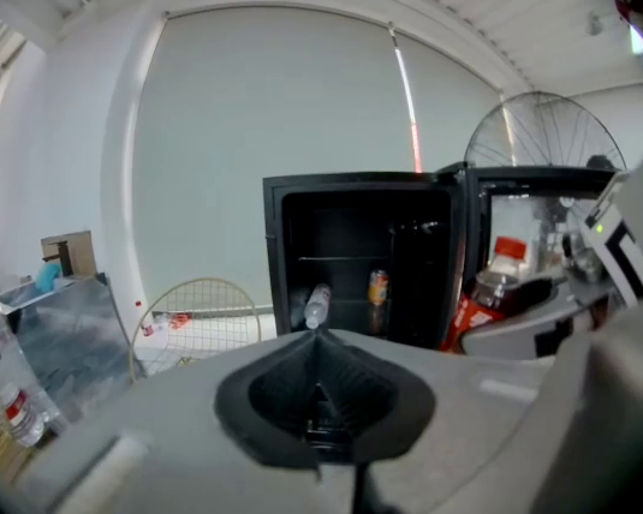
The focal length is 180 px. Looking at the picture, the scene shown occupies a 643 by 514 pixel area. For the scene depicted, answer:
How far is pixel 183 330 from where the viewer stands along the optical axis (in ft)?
2.684

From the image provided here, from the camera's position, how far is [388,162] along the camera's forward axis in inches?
38.40

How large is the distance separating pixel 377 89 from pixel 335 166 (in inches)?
25.18

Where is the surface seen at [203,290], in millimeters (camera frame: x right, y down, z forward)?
(-640, 191, 881)

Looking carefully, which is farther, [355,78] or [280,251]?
[355,78]

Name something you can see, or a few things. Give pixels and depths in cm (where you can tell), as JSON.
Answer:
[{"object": "held bottle", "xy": [495, 292]}, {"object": "can", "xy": [377, 287], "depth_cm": 59.6}, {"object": "clear bottle", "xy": [317, 304]}, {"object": "fridge", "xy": [363, 251], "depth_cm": 62.7}, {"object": "standing fan", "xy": [543, 136]}]

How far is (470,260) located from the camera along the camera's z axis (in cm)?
25.7

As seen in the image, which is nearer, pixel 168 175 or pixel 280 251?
pixel 280 251

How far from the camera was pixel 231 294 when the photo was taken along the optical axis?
0.919 meters

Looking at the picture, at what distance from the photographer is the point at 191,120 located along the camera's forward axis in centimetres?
67.2

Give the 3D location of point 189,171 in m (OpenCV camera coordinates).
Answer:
(-0.675, -0.433, 0.735)

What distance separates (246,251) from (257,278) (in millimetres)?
153

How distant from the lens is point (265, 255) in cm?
91.6

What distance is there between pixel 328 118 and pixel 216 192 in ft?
2.377

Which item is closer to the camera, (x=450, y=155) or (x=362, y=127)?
(x=362, y=127)

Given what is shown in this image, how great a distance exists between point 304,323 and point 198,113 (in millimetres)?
1129

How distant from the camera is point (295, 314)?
405mm

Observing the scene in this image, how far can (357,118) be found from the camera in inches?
34.41
